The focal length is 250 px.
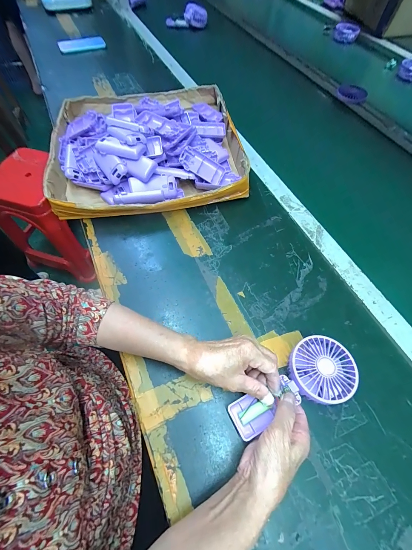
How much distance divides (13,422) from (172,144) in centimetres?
52.3

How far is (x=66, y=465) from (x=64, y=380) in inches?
3.18

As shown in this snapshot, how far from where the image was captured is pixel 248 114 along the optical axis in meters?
1.429

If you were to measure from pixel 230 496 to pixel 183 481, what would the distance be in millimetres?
74

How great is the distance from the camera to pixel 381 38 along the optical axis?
1026mm

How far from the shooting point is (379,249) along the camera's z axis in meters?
0.841

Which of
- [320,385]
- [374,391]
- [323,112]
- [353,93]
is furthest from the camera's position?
[323,112]

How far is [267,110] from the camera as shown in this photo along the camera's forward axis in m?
1.267

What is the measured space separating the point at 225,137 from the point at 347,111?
0.507 m

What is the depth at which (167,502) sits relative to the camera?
11.59 inches

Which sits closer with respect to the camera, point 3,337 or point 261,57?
point 3,337

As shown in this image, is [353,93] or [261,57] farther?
[261,57]

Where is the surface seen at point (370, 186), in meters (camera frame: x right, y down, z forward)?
(0.548, -0.295, 0.826)

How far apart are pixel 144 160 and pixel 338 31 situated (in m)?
1.258

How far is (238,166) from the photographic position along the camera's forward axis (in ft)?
1.772

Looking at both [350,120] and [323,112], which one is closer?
[350,120]

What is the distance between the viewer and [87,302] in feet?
1.117

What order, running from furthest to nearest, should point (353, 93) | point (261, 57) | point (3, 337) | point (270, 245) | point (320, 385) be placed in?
point (261, 57) → point (353, 93) → point (270, 245) → point (320, 385) → point (3, 337)

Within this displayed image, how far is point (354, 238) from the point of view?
894mm

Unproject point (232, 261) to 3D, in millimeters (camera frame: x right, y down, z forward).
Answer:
(50, -26, 466)

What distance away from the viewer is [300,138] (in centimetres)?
103.9

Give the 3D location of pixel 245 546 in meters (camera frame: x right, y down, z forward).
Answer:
(0.037, 0.255, 0.232)

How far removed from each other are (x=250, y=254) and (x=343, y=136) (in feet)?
2.308
